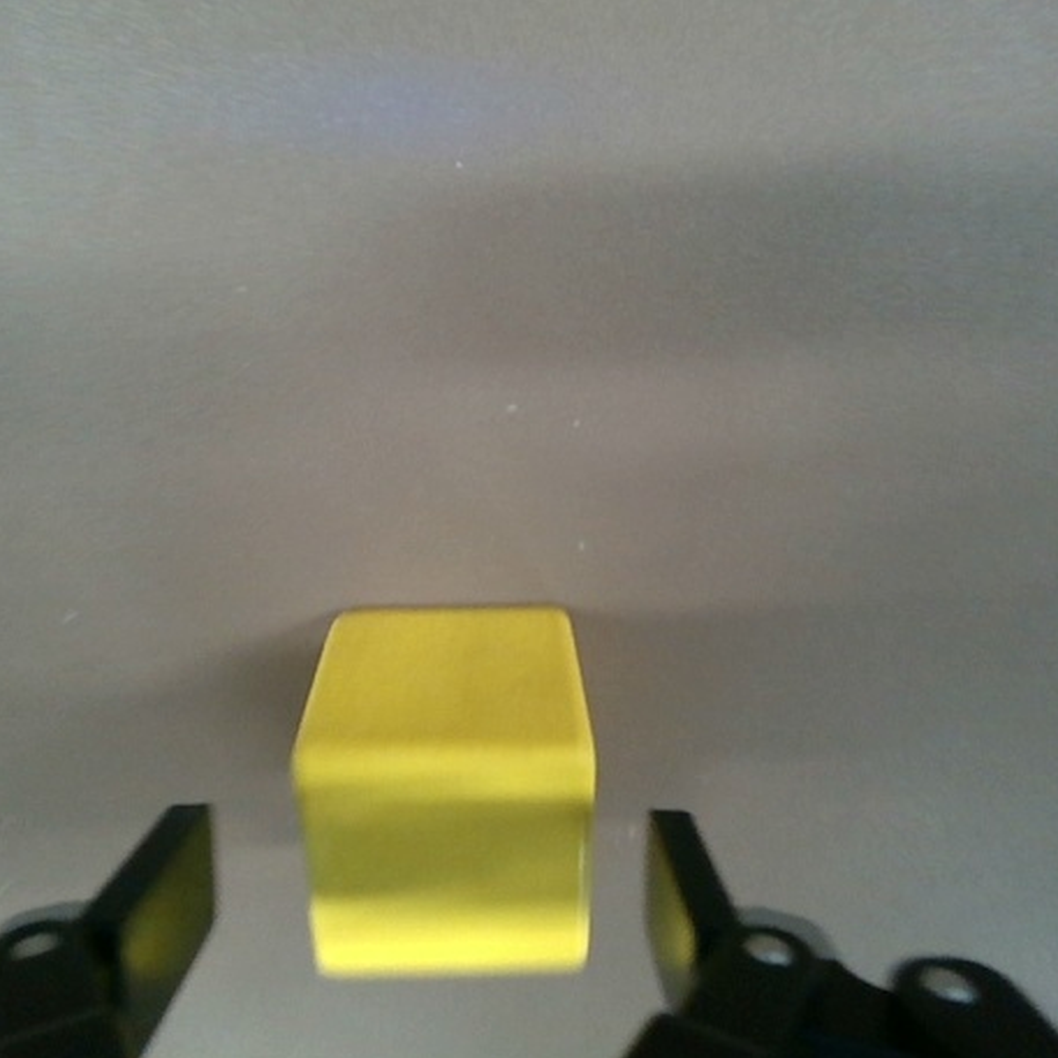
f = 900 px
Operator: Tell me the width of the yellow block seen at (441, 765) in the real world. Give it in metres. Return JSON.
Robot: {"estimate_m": 0.049}
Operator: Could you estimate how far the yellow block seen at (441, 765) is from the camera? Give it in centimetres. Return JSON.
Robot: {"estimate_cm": 14.7}
